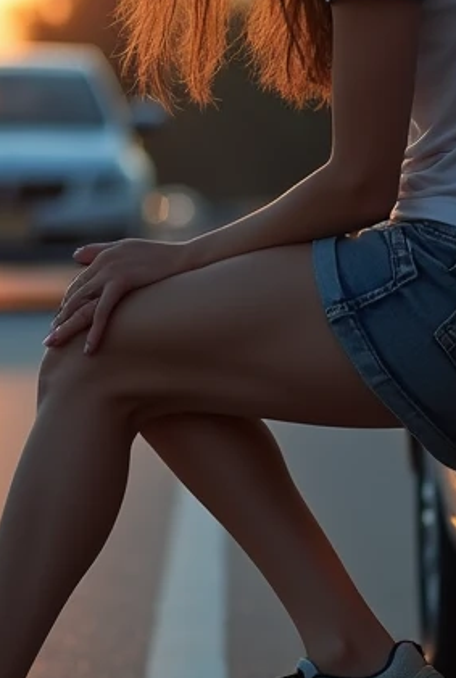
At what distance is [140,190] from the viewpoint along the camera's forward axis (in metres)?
19.8

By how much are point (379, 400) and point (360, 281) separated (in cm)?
18

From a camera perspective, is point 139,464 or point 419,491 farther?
point 139,464

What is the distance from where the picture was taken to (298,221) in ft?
12.3

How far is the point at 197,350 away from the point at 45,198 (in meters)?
15.7

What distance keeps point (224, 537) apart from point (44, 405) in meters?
4.16

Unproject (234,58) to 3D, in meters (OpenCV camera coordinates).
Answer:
(0.01, -0.48, 4.65)

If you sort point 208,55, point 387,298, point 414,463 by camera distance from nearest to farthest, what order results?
point 387,298
point 208,55
point 414,463

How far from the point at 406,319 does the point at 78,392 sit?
485 millimetres

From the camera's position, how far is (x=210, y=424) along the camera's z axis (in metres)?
3.95

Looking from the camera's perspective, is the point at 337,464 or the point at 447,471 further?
the point at 337,464

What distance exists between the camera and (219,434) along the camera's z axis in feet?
13.0

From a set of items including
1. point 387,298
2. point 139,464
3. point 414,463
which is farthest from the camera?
point 139,464

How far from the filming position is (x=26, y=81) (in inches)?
818

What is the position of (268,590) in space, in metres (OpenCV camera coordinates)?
(0.10, 0.61, 6.68)

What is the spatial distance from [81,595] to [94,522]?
2873 millimetres

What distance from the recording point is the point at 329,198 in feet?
12.3

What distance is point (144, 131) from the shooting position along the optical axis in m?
20.9

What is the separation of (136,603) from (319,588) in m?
2.68

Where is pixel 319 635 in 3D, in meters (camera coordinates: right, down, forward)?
(0.13, 0.43, 3.98)

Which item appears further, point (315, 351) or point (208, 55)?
point (208, 55)

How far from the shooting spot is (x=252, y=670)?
18.2 ft

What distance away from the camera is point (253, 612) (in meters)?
6.39
